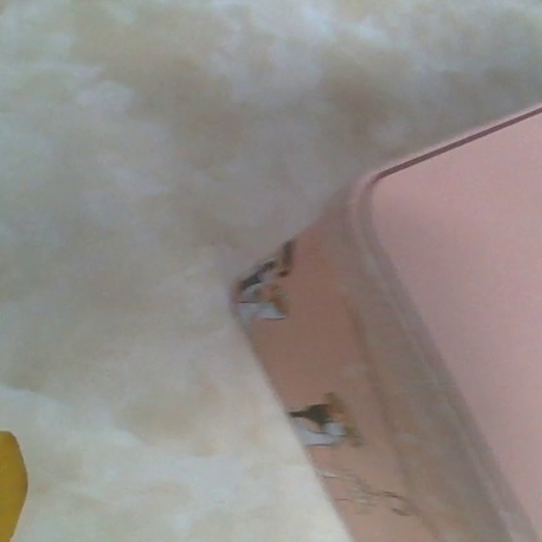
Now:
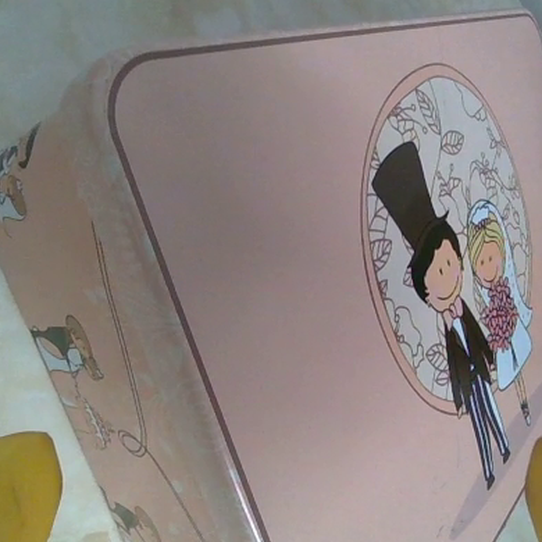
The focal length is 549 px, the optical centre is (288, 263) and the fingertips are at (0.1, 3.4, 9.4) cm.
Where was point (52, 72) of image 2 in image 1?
[274, 202]
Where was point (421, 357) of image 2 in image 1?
out of view
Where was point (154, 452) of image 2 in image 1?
[423, 508]
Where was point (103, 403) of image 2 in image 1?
[365, 469]
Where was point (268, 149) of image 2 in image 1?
[480, 228]
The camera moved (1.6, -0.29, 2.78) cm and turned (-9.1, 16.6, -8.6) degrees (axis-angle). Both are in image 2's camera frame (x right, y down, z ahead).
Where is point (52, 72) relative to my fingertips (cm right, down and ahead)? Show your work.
Match in image 1: (274, 202)
Lens distortion: small
Corrected for the turn = (274, 202) rotated by (9.1, -16.6, 8.6) degrees = (123, 92)
Shift in x = 123 − 52 = 71 px
Pixels from centre = 123 − 288 = -165 px
Depth = (focal length × move right − pixels from centre × move ahead) / shift = (549 × 1.6 − (-165) × 2.78) / 71 = (878.4 − (-458.7)) / 71 = 1337.1 / 71 = 18.8 cm
Right of the camera = (x − centre x) × depth / focal length = (52 − 288) × 18.8 / 549 = -8.1 cm
Down from the camera = (y − centre y) × depth / focal length = (72 − 263) × 18.8 / 549 = -6.5 cm
Offset = (right, down, depth) − fingertips = (-8.1, -6.5, 18.8) − (0.1, 3.4, 9.4) = (-8.2, -9.9, 9.4) cm
If I closed now, would that point be between the fingertips? no
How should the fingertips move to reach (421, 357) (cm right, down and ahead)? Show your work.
Match in image 1: out of view, so can't triangulate
Depth by eye ≈ 16.5 cm
Right of the camera = (x − centre x) × depth / focal length = (421 − 288) × 16.5 / 549 = 4.0 cm
Down from the camera = (y − centre y) × depth / focal length = (357 − 263) × 16.5 / 549 = 2.8 cm
Offset = (right, down, depth) − fingertips = (4.0, 2.8, 16.5) − (0.1, 3.4, 9.4) = (3.9, -0.6, 7.1) cm
If I closed now, would that point be between the fingertips? no
